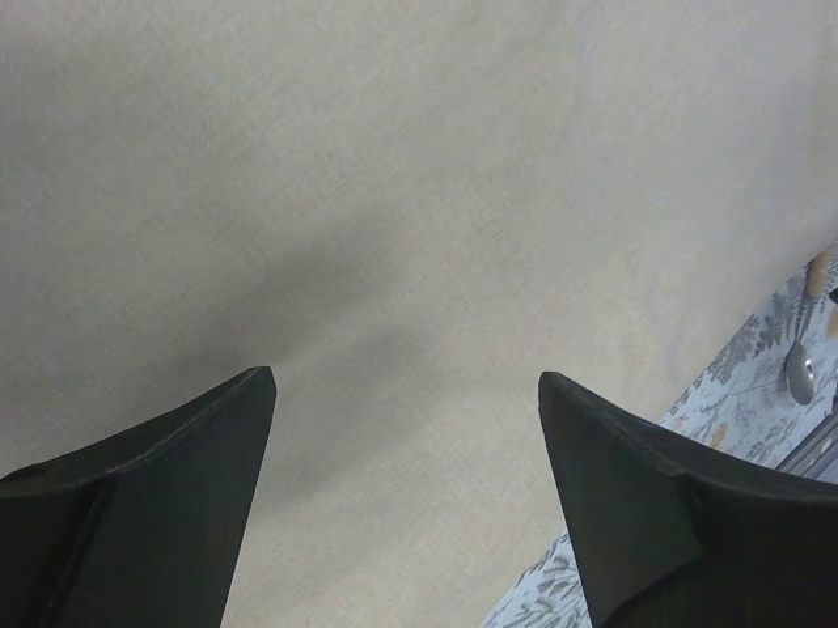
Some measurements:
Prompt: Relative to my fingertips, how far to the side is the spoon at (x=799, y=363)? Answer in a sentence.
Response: In the left-right direction, the spoon at (x=799, y=363) is displaced from the claw by 31.8 centimetres right.

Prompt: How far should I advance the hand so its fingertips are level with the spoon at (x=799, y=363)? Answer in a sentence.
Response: Projected onto the approach axis, the distance from the fingertips to the spoon at (x=799, y=363) comes to 15.6 centimetres.

